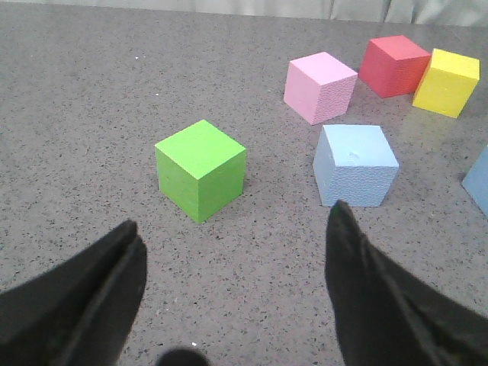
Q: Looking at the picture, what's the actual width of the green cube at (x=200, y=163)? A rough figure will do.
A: 0.09 m
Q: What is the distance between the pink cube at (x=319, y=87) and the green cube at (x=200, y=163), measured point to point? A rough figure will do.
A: 0.20 m
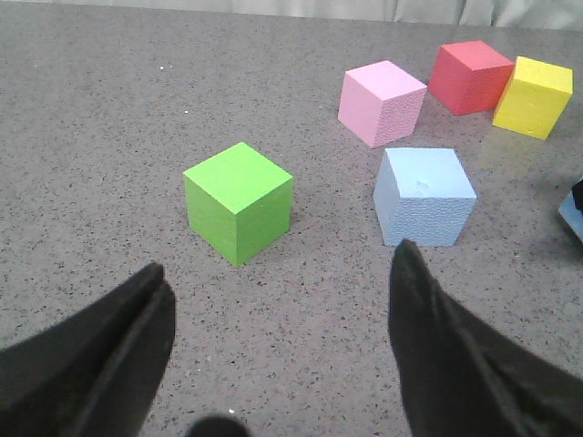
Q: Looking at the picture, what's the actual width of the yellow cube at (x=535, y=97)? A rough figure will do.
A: 0.06 m
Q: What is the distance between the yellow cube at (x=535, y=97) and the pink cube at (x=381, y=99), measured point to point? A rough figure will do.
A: 0.18 m
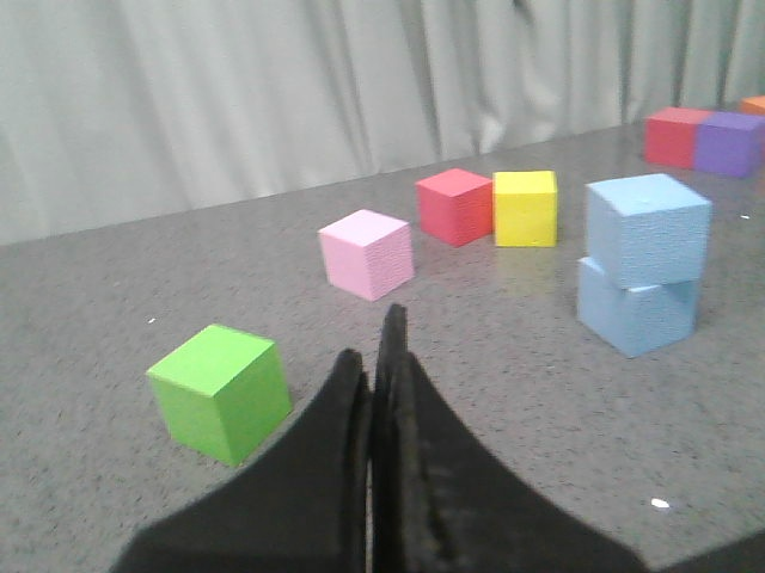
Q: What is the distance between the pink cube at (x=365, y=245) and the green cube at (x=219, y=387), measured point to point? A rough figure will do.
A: 0.20 m
